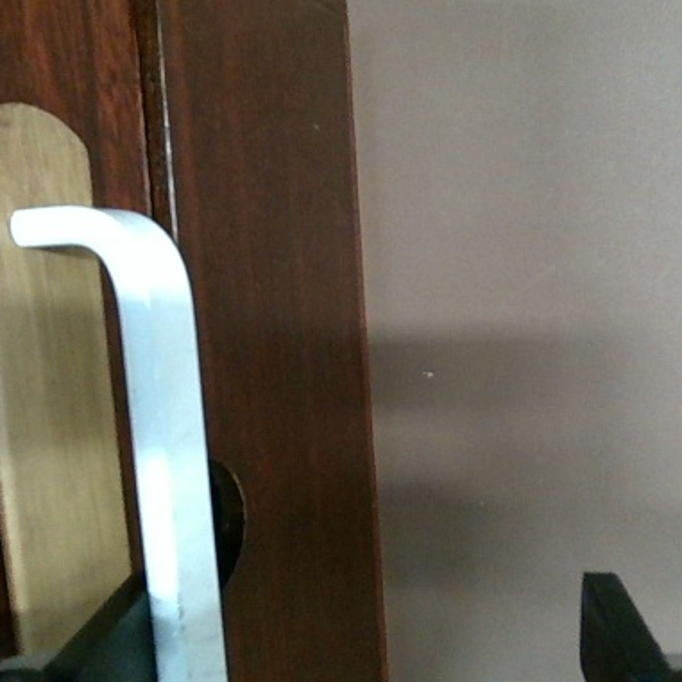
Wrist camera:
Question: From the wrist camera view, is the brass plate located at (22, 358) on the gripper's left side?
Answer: Yes.

